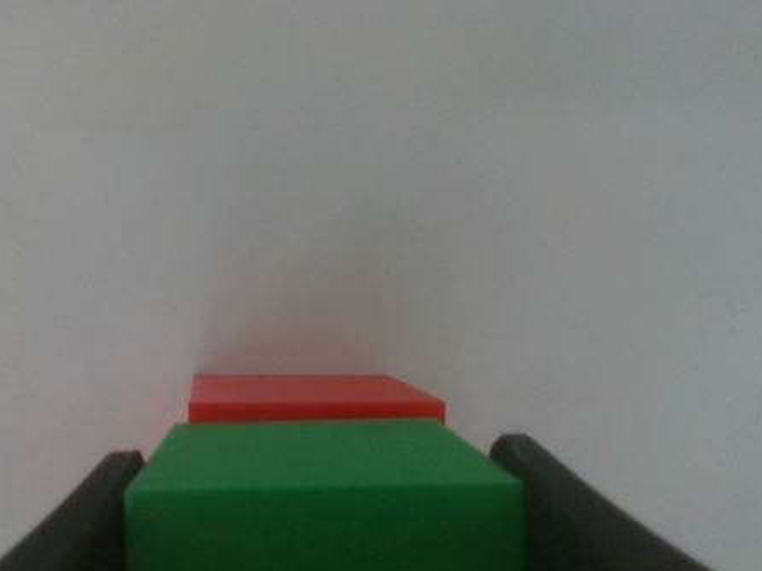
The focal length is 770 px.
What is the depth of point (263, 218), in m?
0.193
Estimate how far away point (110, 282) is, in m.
0.189
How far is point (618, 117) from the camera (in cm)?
20.2
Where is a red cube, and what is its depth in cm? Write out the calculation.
Location: (314, 400)
Opposite edges: (189, 398), (436, 398)
Apparent span = 436 - 189 = 247 px
Physical span ≈ 5.9 cm
Depth = focal length * physical span / apparent span = 770 * 5.9 / 247 = 18.4 cm
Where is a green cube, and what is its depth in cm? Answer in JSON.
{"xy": [323, 532], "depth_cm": 10.6}
